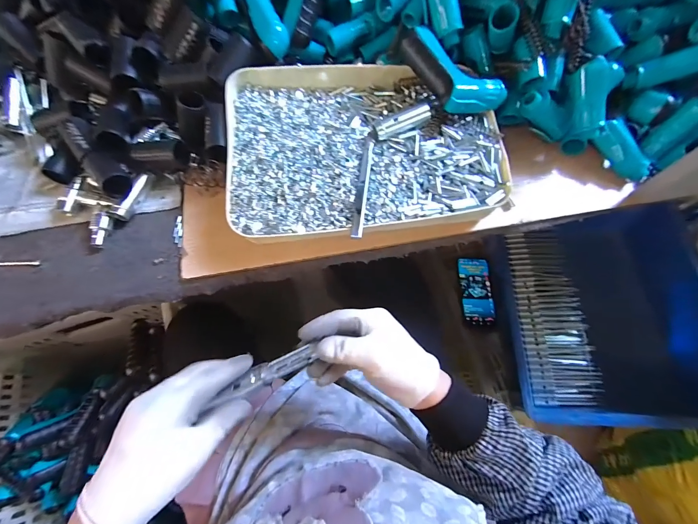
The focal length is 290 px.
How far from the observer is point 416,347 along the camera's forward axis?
0.303 metres

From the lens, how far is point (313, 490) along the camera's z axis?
10.93 inches

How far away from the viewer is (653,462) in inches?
22.88

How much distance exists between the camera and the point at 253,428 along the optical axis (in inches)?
16.74

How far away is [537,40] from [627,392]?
71.5cm

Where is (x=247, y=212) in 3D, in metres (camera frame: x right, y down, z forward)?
(-0.111, -0.055, 0.322)

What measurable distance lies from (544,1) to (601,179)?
0.244m

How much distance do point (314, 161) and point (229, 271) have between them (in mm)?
164

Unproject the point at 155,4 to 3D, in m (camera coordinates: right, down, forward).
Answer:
(-0.231, -0.308, 0.351)

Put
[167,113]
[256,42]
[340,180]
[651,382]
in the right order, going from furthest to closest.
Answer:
1. [651,382]
2. [167,113]
3. [256,42]
4. [340,180]

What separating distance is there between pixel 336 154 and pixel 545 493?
1.285 ft

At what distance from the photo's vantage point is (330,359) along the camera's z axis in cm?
28.8

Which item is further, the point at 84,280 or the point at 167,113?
the point at 167,113

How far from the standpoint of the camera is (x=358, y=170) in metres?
0.336

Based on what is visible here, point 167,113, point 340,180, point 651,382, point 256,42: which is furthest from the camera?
point 651,382

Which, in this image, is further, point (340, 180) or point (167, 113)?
point (167, 113)

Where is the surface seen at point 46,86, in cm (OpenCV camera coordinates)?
(-42.9, -24.9, 41.5)

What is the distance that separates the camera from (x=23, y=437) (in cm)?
54.3

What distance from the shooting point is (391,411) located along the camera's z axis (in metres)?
0.426

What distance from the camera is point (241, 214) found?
0.323 meters

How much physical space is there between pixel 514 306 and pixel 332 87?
0.476 meters

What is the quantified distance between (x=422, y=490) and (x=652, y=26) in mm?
613

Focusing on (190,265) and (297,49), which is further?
(297,49)
